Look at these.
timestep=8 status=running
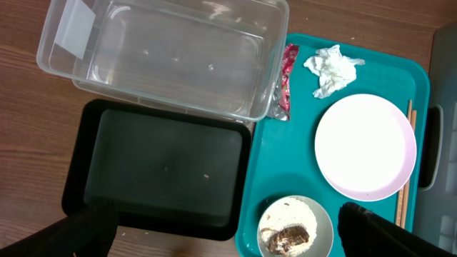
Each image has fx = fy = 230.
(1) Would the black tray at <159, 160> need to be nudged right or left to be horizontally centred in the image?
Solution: right
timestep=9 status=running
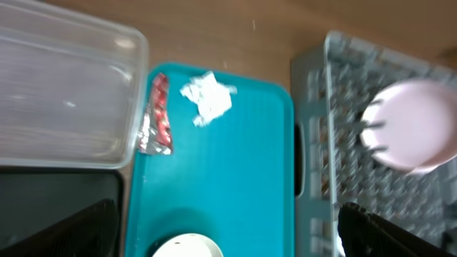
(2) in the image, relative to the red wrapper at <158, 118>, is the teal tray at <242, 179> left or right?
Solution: right
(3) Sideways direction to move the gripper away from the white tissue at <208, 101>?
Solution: right
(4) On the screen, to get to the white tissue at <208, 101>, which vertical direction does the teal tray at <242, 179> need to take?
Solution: up
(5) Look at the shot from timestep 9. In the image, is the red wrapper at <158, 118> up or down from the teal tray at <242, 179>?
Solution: up
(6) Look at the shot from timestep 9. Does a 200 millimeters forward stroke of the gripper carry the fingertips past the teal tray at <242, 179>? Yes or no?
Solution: no
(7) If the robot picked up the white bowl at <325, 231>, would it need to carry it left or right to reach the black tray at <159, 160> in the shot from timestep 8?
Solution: left
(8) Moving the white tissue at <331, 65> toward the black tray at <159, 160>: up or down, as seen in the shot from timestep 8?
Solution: down
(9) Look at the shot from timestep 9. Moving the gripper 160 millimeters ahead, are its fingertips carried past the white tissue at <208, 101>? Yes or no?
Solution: no
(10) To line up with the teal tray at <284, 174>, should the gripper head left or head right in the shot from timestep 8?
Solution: right
